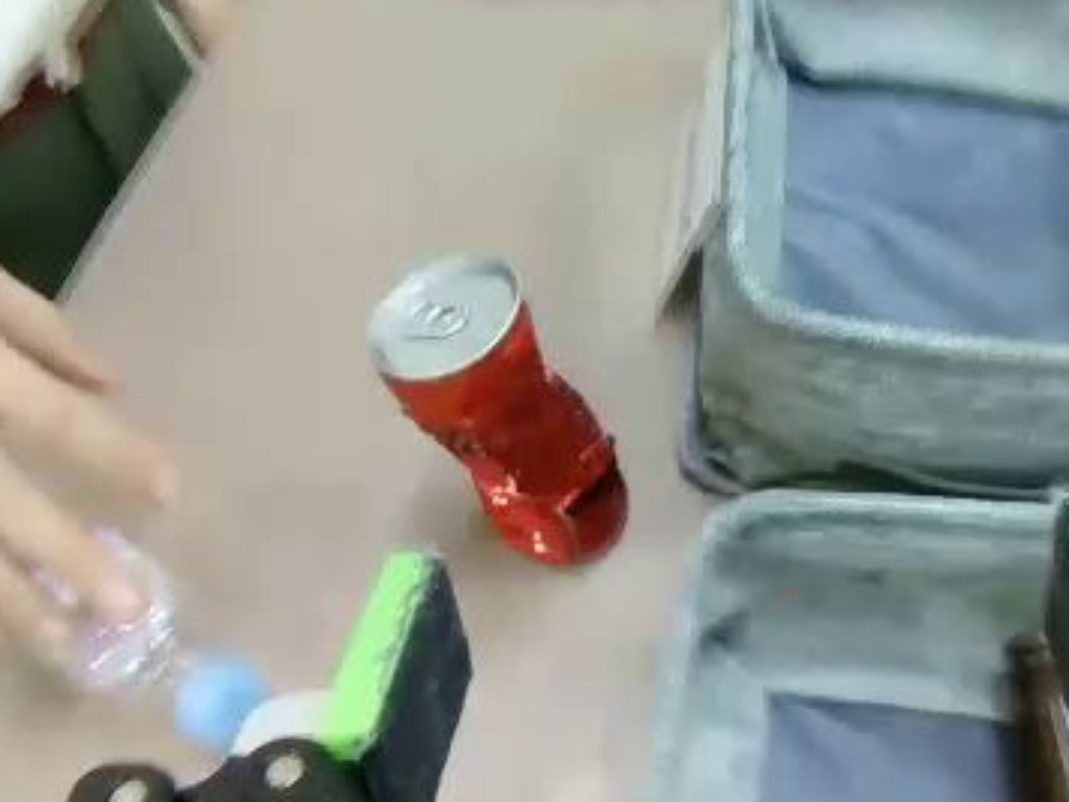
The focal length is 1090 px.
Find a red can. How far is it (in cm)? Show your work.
Pixel: (499, 410)
Edges: (448, 450), (565, 382)
Size in pixels = √((565 - 448)² + (450 - 382)²) = 135 px
Physical size ≈ 4.4 cm
Depth = focal length × physical size / size in pixels = 1090 × 4.4 / 135 = 35.5 cm
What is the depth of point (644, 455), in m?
0.43
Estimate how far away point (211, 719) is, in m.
0.33
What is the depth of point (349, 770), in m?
0.10
